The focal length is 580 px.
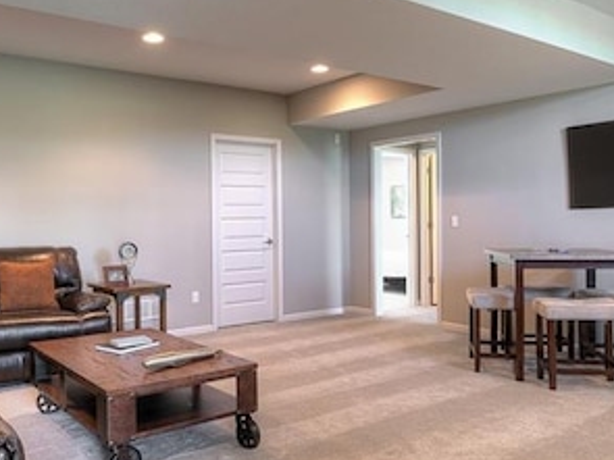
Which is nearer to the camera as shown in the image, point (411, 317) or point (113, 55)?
point (113, 55)

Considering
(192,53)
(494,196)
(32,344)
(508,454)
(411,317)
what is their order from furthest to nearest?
(411,317) → (494,196) → (192,53) → (32,344) → (508,454)

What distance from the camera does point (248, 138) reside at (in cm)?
618

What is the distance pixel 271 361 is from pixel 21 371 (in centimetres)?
183

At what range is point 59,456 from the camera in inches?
108

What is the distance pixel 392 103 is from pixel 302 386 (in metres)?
2.82

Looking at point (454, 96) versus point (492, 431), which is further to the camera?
point (454, 96)

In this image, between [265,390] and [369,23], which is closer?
[369,23]

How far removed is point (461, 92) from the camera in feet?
16.3

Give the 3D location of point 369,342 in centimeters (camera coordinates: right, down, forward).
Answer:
(55, 102, 533)

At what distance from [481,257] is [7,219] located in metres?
4.33

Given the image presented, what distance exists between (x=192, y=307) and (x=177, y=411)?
9.71ft

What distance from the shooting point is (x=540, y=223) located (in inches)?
205

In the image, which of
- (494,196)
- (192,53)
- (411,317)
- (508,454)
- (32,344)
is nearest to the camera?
(508,454)

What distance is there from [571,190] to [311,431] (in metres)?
3.20

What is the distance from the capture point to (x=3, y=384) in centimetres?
382

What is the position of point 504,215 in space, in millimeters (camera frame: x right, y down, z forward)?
(1798, -141, 5451)

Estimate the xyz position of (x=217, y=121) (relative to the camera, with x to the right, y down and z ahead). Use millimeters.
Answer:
(-956, -1136, 5941)

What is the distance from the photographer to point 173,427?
8.68 feet

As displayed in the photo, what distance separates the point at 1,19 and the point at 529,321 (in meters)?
4.90

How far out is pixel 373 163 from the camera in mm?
6781

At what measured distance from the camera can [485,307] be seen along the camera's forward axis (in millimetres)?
4446

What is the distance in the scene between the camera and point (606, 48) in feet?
13.3
